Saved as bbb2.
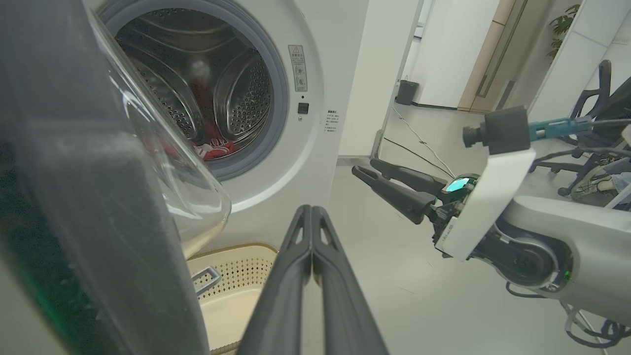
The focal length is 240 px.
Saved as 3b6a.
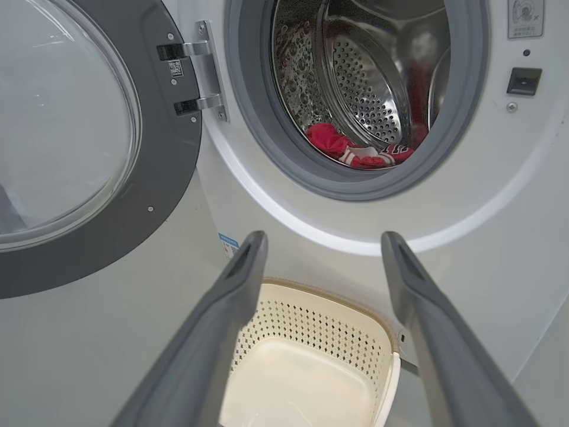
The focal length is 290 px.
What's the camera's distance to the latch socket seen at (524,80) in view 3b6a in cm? Its depth is about 20.1 centimetres.
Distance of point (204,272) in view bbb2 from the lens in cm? The depth is 49.8 centimetres.
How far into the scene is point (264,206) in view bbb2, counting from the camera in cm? Estimated at 52.4 centimetres.
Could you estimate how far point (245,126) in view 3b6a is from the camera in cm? Depth: 42.5 centimetres.
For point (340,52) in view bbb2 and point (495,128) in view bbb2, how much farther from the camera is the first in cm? My estimate is 25.6 centimetres.
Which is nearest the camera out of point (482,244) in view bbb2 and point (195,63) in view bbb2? Point (482,244) in view bbb2 is in front.
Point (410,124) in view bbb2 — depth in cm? Approximately 207.3 centimetres.
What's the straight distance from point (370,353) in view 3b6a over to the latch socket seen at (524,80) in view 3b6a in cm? About 37.5 centimetres.
